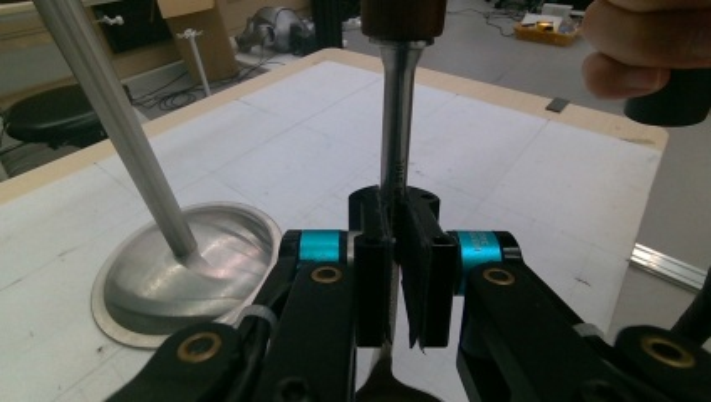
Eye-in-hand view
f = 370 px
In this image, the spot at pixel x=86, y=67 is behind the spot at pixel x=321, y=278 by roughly 118mm.
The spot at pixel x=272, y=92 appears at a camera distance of 546mm.
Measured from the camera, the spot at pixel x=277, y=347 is 53mm away.
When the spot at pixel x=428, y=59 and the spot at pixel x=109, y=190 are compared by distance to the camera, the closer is the spot at pixel x=109, y=190.
